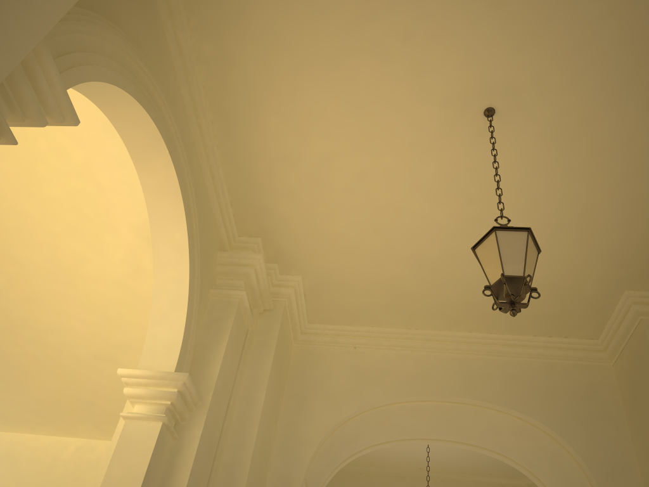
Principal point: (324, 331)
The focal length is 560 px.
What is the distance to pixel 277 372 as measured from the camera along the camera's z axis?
712cm

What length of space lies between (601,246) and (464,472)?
6282mm

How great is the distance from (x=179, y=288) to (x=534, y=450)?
524 cm

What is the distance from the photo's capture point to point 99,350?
956cm

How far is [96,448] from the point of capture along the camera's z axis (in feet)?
40.5

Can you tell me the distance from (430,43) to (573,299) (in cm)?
384

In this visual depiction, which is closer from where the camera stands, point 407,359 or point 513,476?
point 407,359

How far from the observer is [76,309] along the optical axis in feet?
28.6

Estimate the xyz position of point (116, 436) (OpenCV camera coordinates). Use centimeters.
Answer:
(-200, 101, 536)

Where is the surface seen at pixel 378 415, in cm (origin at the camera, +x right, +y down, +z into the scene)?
(75, 116, 775)

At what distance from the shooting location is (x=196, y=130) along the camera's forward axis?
18.3 ft

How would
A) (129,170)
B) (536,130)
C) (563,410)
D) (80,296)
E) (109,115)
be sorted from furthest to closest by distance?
(80,296), (563,410), (129,170), (536,130), (109,115)

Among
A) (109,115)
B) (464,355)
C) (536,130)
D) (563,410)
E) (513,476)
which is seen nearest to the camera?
(109,115)

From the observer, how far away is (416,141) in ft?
18.4

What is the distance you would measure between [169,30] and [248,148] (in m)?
1.39

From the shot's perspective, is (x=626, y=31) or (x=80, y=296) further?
(x=80, y=296)

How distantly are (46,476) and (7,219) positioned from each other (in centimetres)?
681

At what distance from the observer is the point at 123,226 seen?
718 centimetres

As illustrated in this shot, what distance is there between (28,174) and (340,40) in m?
4.15

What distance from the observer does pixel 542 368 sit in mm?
7678

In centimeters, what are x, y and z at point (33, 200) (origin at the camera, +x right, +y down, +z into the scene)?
(-366, -166, 700)

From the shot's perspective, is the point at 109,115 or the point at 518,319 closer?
the point at 109,115

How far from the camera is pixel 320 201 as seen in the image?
6366 millimetres
